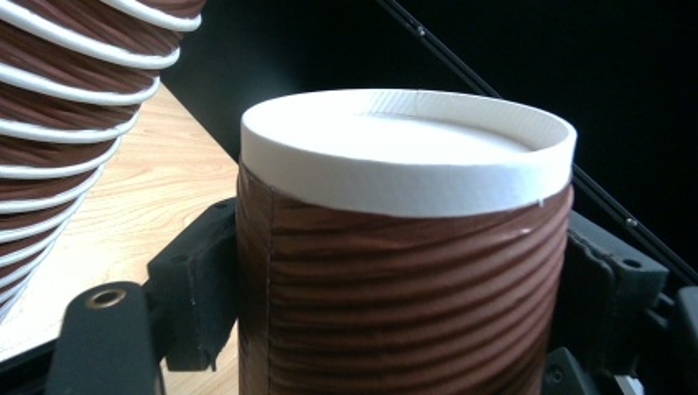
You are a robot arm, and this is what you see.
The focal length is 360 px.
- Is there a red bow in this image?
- No
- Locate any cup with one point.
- column 404, row 272
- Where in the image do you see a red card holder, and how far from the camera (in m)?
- No red card holder in view
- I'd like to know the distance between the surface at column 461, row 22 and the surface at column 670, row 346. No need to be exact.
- 1.19 m
